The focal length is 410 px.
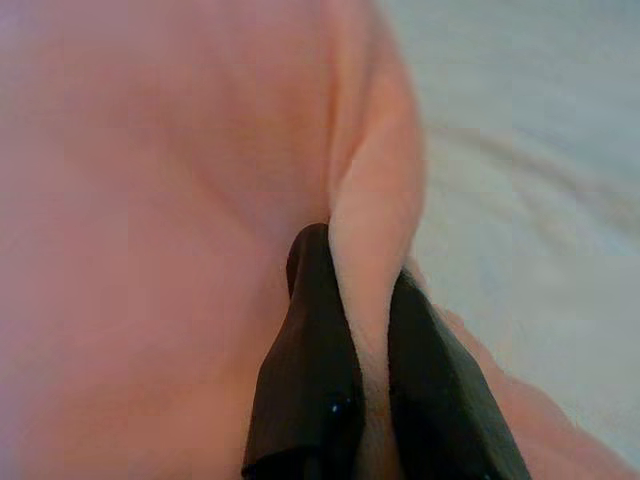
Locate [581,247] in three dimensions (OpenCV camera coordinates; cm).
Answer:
(15.2, 0.6, 23.4)

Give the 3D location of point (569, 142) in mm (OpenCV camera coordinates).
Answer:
(180, -68, 289)

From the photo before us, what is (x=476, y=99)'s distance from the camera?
326mm

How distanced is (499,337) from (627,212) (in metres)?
0.127

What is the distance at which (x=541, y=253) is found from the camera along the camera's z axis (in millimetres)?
233

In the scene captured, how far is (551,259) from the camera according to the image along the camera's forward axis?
0.755 ft

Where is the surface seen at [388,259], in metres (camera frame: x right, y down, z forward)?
(0.013, 0.004, 0.074)

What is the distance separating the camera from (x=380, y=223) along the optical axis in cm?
8.0

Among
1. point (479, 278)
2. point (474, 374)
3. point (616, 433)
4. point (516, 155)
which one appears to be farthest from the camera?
point (516, 155)

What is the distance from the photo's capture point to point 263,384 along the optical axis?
0.060m

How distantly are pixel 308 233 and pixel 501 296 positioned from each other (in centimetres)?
17.3

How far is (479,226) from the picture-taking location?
24.6cm

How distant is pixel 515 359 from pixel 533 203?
0.108 m

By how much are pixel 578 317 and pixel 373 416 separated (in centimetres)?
19.4

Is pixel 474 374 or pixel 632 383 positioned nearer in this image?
pixel 474 374

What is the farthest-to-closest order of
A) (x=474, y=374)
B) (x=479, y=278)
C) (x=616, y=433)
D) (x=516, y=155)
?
1. (x=516, y=155)
2. (x=479, y=278)
3. (x=616, y=433)
4. (x=474, y=374)

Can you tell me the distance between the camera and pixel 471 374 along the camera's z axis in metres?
0.060

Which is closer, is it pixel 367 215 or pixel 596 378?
pixel 367 215

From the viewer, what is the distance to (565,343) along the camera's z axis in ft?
0.654

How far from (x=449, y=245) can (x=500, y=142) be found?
0.350 ft

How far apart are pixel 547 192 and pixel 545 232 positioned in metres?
0.034

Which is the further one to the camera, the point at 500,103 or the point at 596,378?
the point at 500,103

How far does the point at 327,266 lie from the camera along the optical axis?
0.073 meters
